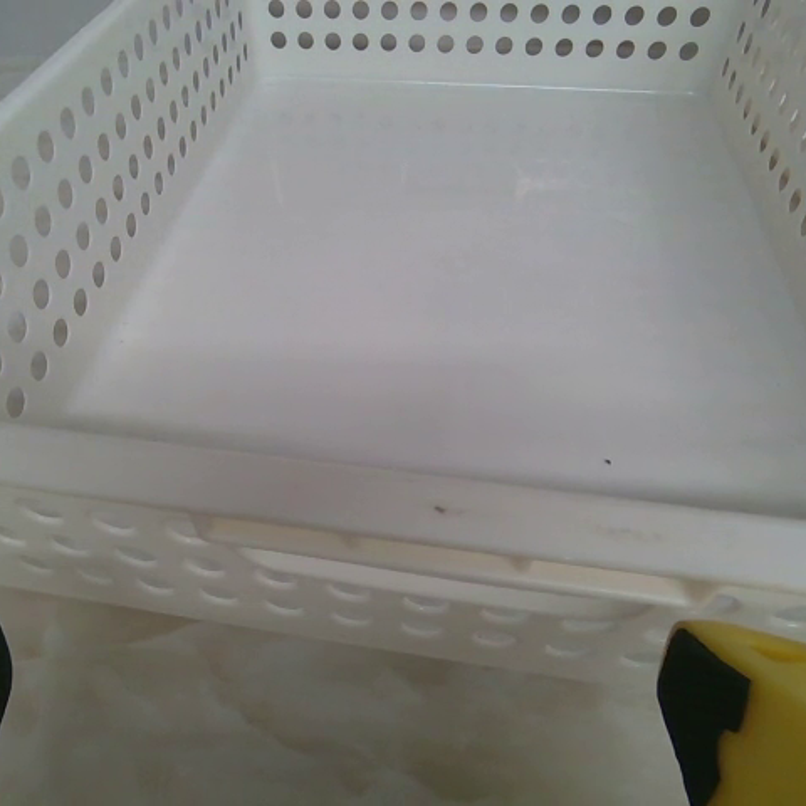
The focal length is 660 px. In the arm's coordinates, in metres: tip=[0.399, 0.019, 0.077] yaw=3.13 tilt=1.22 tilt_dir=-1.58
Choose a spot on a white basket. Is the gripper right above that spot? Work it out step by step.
White basket: pixel (276, 301)
Where the gripper would land: (334, 773)
Gap right in the image: about -0.021 m
Gap up in the image: about 0.152 m
Image right, in the arm's axes = (cos(yaw), sin(yaw)) = (cos(3.13), sin(3.13)) = (-1.000, 0.012)
Image up, in the arm's axes = (-sin(yaw), cos(yaw)) = (-0.012, -1.000)
Move = gap right * image right + gap up * image up = -0.021 * (-1.000, 0.012) + 0.152 * (-0.012, -1.000) = (0.019, -0.152) m
Goal = tip + move = (0.399, 0.019) + (0.019, -0.152) = (0.418, -0.133) m
Distance to move = sqrt(0.019^2 + (-0.152)^2) = 0.153 m
Lined up (within 0.02 m)? 0.153 >= 0.02, so no
